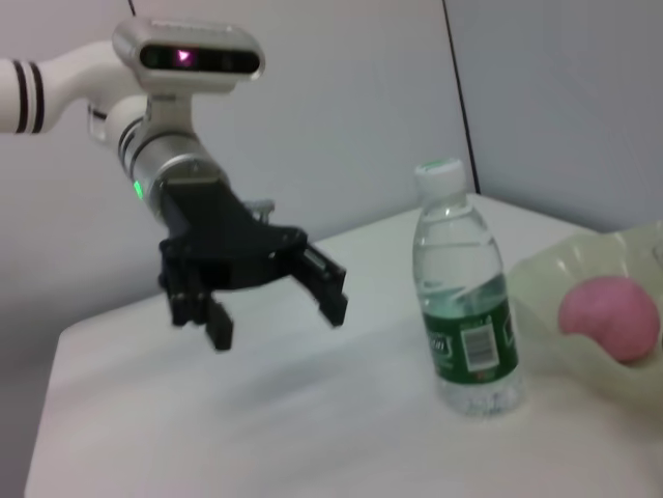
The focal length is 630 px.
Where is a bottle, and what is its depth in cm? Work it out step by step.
Pixel: (457, 269)
Edges: (436, 162), (486, 416)
Size in the image = √((486 - 436)² + (416 - 162)²) = 259 px
Real size ≈ 17.7 cm
Depth = focal length × real size / size in the image = 630 × 17.7 / 259 = 43.1 cm
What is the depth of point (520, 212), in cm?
80.0
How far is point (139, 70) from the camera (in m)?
0.370
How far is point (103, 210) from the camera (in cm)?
80.2
